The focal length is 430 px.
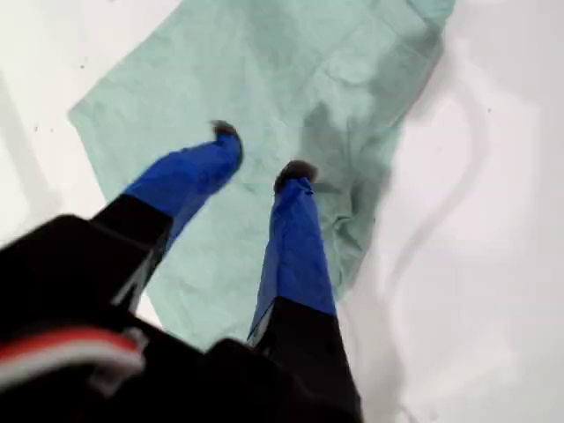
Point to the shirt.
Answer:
(291, 106)

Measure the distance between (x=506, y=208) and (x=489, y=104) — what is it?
0.070 metres

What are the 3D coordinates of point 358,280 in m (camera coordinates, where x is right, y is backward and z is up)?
(0.061, -0.334, -0.053)

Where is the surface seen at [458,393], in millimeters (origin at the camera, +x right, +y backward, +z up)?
(130, -316, -132)

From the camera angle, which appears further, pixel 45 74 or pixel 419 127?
pixel 45 74

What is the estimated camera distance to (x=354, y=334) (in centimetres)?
33.9

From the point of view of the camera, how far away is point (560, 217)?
0.922ft

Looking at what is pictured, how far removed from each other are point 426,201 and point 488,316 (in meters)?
0.092

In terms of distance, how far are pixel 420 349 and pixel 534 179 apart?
14.3 cm

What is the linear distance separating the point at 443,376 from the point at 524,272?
9.5 cm

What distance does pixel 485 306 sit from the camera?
0.306 m

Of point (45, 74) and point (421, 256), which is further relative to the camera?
point (45, 74)

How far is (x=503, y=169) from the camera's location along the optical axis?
0.288 meters

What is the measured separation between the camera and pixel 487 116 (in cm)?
28.6

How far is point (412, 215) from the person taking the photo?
1.032 ft

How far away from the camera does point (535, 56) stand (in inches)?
10.69

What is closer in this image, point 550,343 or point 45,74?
point 550,343

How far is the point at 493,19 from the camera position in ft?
0.911
